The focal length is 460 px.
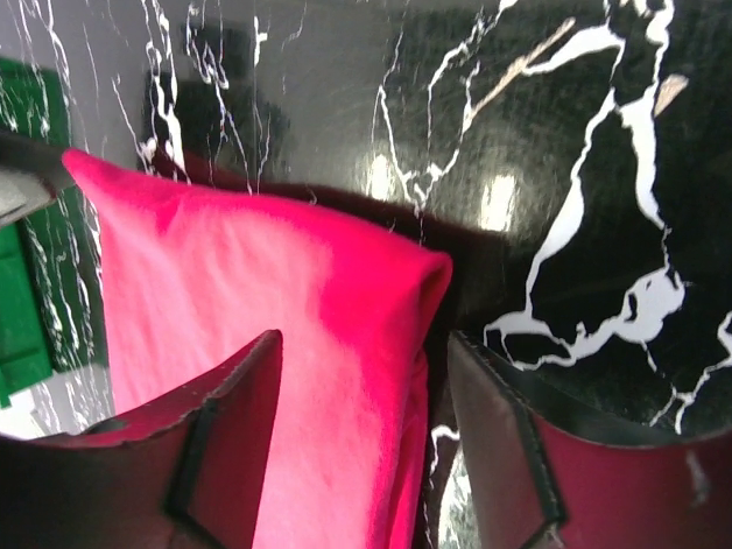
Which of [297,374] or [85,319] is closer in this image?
[297,374]

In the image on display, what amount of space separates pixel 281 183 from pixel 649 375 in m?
0.144

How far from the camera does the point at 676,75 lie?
9.6cm

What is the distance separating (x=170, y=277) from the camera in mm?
226

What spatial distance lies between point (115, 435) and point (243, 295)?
122mm

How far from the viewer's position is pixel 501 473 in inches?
3.47

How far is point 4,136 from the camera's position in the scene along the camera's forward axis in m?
0.262

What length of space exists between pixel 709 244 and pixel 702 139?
23mm

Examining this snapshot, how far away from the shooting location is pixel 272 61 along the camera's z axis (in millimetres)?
172

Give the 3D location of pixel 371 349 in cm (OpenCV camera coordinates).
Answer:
(0.2, 2.3, 13.9)

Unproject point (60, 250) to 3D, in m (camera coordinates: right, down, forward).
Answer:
(-0.278, -0.022, 0.413)

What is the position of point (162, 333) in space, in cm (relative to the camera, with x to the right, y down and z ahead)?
(-11.2, 3.3, 25.2)

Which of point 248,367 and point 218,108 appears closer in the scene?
point 248,367

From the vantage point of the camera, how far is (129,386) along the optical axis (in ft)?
0.975

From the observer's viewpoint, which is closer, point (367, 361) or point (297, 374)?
point (367, 361)

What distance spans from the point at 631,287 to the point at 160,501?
111 mm

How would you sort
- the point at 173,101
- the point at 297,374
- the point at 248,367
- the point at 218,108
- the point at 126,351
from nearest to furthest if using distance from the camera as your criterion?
the point at 248,367 → the point at 297,374 → the point at 218,108 → the point at 173,101 → the point at 126,351

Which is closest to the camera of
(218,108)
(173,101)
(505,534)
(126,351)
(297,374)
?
(505,534)

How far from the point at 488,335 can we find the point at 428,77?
8.0cm

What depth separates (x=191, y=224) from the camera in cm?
19.8

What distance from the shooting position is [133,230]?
22.7 cm

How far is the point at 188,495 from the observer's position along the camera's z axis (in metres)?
0.070
